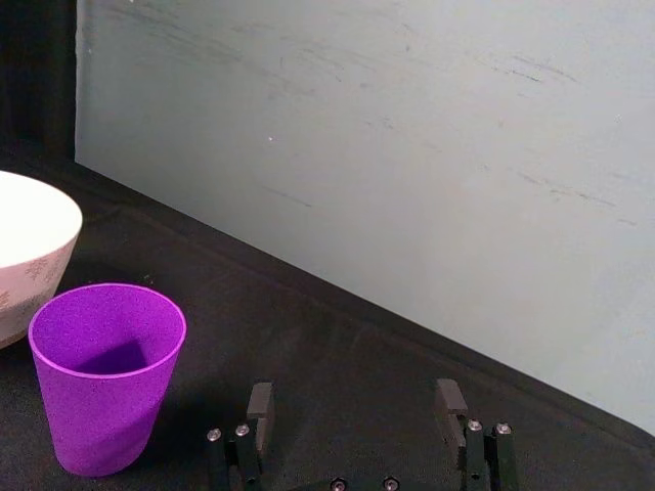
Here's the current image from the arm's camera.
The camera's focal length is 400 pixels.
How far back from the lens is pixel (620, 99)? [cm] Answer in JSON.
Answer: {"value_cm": 55.2}
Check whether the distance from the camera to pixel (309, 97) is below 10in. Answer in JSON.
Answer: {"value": false}
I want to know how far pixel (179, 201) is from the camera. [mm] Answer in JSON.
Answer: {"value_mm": 838}
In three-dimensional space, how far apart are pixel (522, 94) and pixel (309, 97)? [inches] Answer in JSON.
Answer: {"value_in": 13.0}
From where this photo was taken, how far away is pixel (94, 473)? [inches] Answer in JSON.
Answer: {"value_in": 8.1}
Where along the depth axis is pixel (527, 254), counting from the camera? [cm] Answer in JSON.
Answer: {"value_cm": 66.2}
